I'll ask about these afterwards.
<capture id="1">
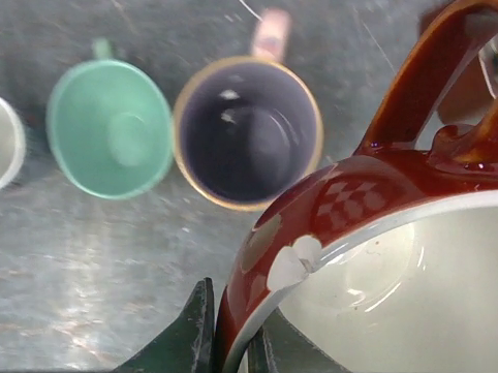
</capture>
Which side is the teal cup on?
left
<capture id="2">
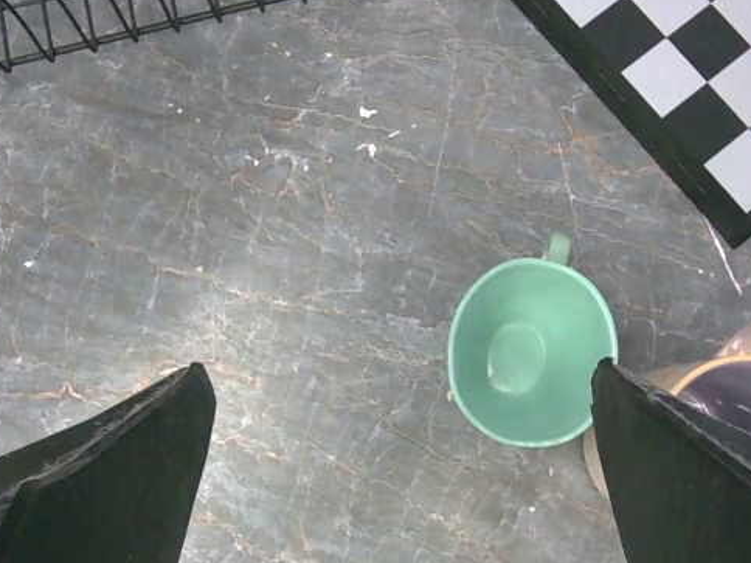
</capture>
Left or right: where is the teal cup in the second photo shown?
right
